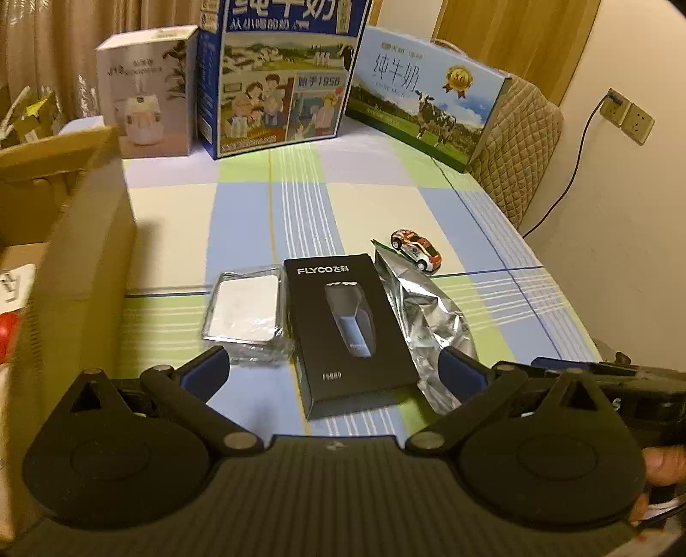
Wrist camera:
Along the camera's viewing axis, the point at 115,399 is 7 centimeters out.
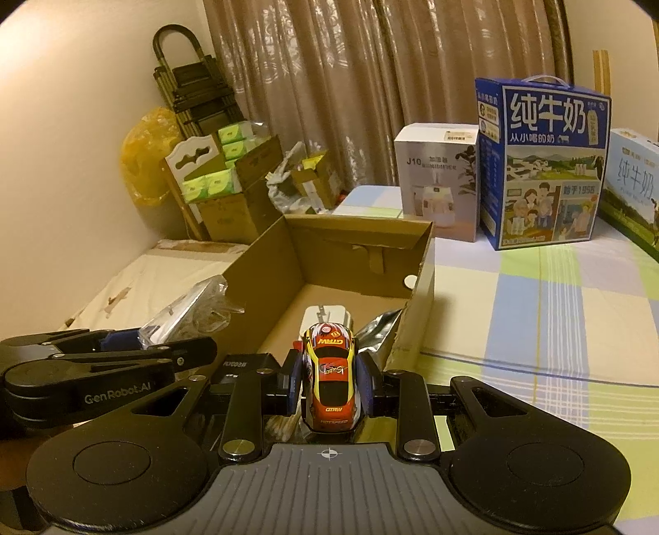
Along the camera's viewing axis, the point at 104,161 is 113 centimeters out.
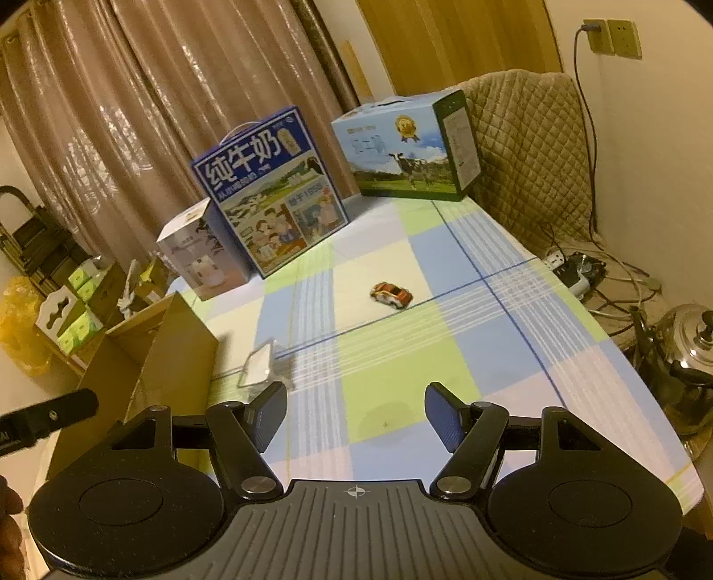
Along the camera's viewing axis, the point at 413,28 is 56 centimeters out.
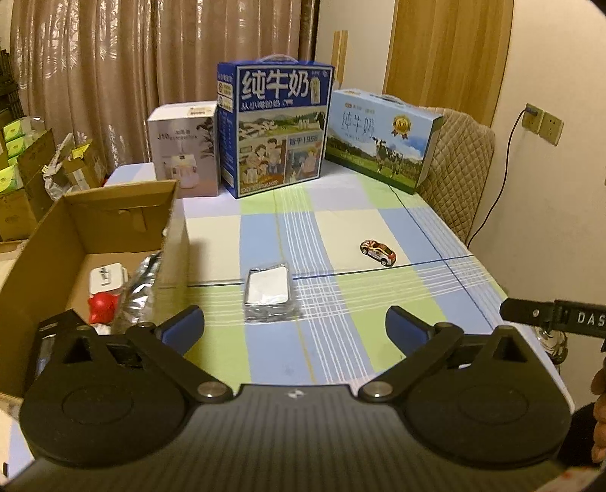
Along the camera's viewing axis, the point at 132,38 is 102 centimeters out.
